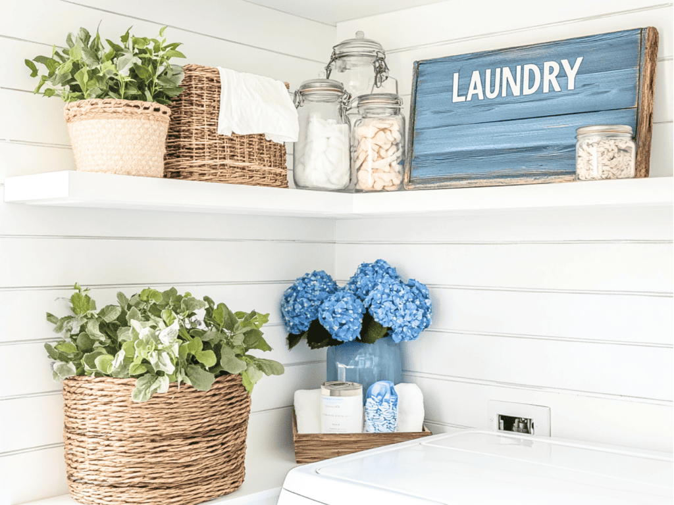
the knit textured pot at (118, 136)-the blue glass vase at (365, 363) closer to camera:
knit textured pot
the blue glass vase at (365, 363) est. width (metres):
0.15
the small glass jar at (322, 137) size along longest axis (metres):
0.21
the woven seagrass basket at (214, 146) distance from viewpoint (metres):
2.07
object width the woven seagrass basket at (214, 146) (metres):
0.26
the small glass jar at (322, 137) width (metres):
0.10
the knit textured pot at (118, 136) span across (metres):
0.17
